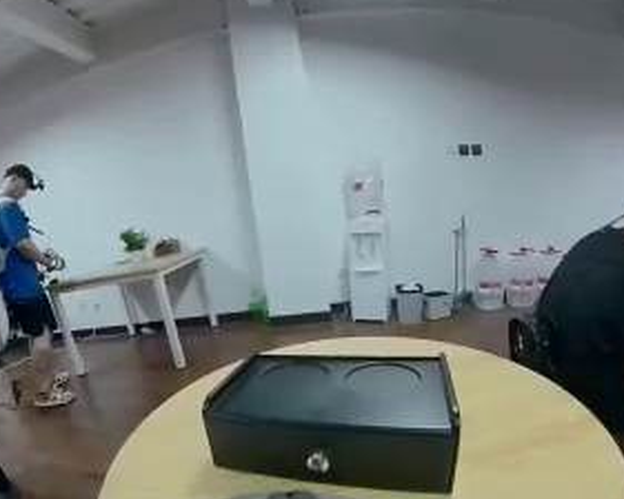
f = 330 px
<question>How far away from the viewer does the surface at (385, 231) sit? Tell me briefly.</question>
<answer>Relative to the camera, the surface at (385, 231) sits at a depth of 2.62 m.</answer>
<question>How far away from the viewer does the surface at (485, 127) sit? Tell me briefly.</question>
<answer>Relative to the camera, the surface at (485, 127) sits at a depth of 2.75 m.</answer>
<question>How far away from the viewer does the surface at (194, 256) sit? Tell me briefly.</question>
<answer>Relative to the camera, the surface at (194, 256) sits at a depth of 2.69 m.</answer>
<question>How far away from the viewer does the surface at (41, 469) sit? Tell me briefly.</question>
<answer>Relative to the camera, the surface at (41, 469) sits at a depth of 1.10 m.</answer>
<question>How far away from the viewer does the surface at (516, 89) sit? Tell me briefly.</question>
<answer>Relative to the camera, the surface at (516, 89) sits at a depth of 2.69 m.</answer>
